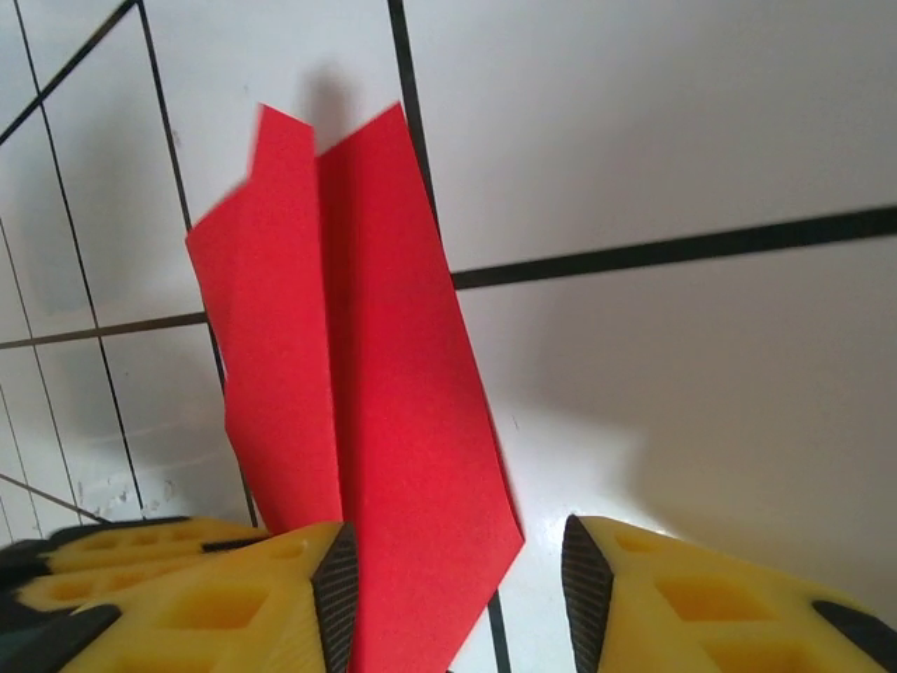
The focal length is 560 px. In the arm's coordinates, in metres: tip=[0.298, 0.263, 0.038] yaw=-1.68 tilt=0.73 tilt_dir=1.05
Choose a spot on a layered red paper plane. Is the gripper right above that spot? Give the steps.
Layered red paper plane: at (359, 421)
Going straight down, the gripper lands at: (539, 491)
Offset right in the image ≈ -0.049 m
Offset up in the image ≈ 0.007 m
Image right, in the arm's axes = (cos(yaw), sin(yaw)) = (cos(-1.68), sin(-1.68)) = (-0.109, -0.994)
Image up, in the arm's axes = (-sin(yaw), cos(yaw)) = (0.994, -0.109)
Move = offset right × image right + offset up × image up = -0.049 × (-0.109, -0.994) + 0.007 × (0.994, -0.109) = (0.012, 0.048) m
Target = tip + move = (0.298, 0.263) + (0.012, 0.048) = (0.310, 0.311) m
Length of the move = √(0.012² + 0.048²) = 0.049 m
Lined up (within 0.02 m)? 0.049 ≥ 0.02, so no
